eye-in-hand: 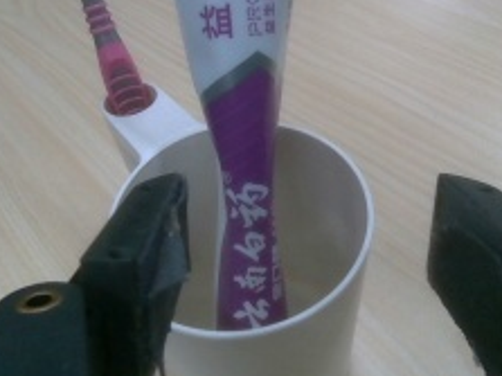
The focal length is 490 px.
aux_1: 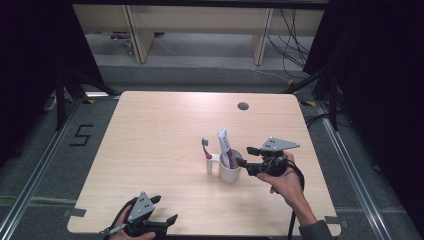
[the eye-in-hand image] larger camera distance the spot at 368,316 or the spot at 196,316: the spot at 368,316
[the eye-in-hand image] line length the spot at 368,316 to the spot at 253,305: 88 mm
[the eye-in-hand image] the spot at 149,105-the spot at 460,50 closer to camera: the spot at 149,105
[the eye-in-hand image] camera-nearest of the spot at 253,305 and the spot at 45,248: the spot at 253,305
